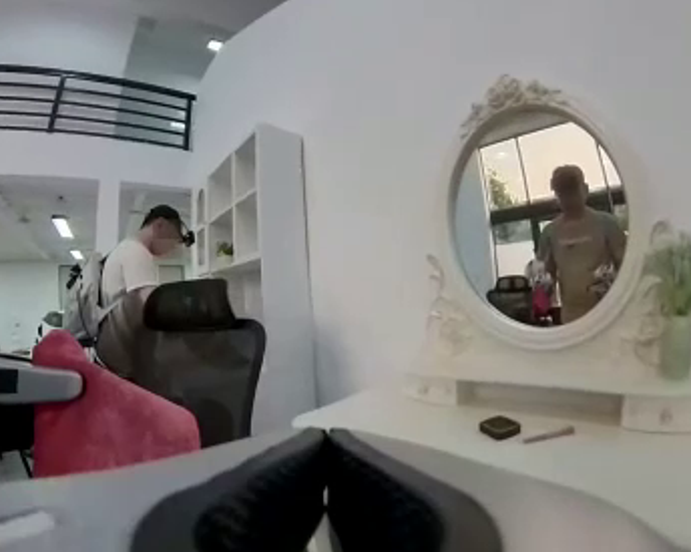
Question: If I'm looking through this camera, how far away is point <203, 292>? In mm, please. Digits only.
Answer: 1014

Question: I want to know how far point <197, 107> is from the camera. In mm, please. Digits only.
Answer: 3041

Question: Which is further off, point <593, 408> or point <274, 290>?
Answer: point <274, 290>

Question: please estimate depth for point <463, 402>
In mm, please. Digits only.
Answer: 748

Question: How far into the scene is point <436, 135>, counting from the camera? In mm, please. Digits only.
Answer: 931

